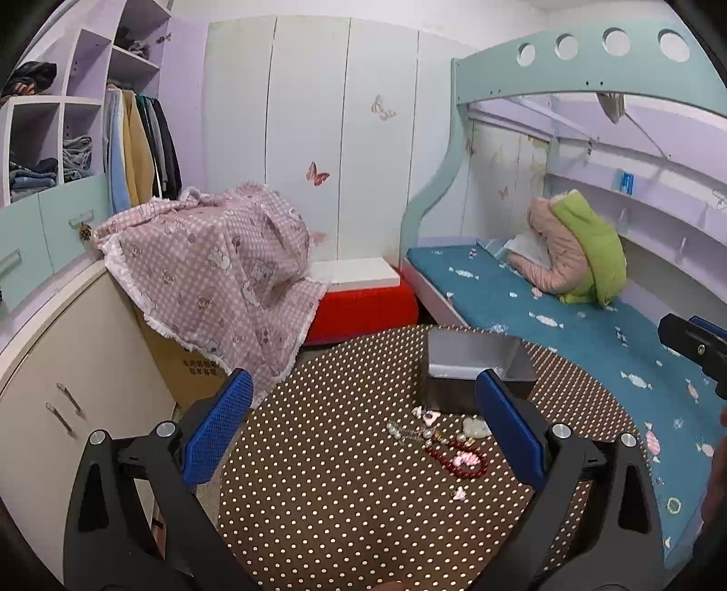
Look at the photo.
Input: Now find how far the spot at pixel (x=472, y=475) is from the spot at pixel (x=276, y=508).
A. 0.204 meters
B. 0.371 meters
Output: A
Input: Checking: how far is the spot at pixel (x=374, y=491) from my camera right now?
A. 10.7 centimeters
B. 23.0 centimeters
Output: B
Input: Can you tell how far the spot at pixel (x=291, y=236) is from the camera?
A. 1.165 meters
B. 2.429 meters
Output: A
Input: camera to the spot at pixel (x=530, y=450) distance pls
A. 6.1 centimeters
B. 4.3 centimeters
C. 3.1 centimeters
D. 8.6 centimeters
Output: A
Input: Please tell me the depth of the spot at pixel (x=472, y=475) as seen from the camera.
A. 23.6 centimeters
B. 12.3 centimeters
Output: A
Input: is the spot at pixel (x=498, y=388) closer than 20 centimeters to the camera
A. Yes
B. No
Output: A
